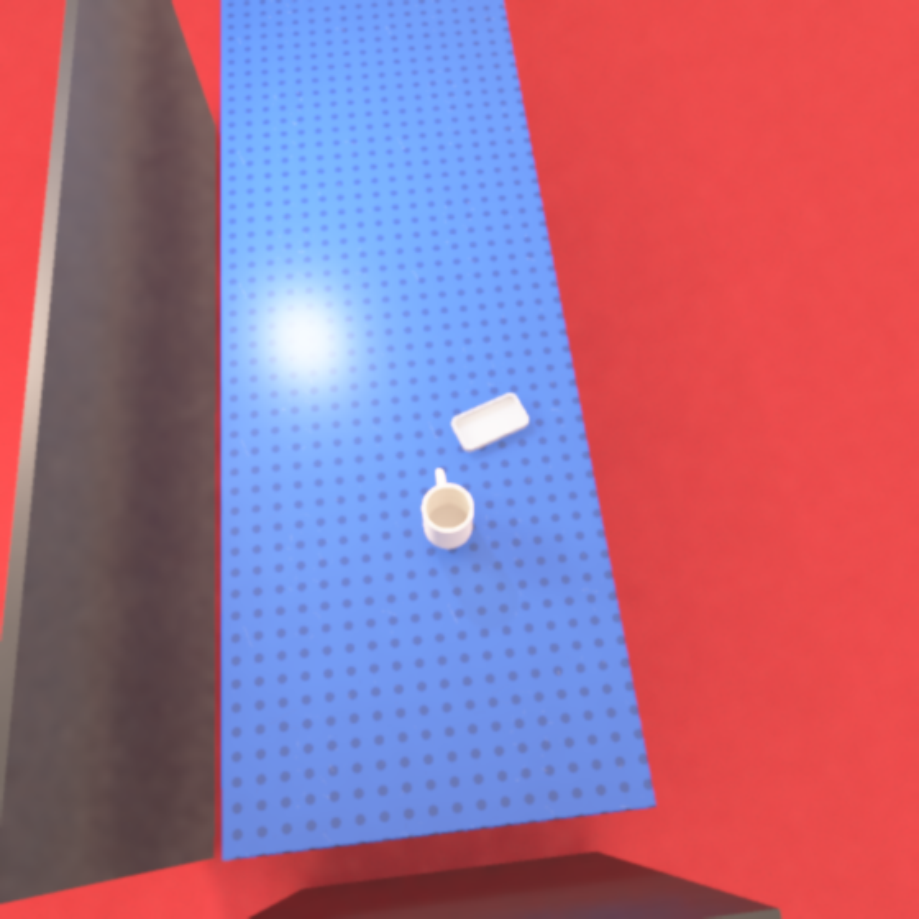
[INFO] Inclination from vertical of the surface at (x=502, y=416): 90°
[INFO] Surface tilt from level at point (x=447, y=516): 1°
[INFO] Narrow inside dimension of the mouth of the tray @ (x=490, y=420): 2.1 inches
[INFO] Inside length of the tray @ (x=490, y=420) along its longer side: 4.1 inches
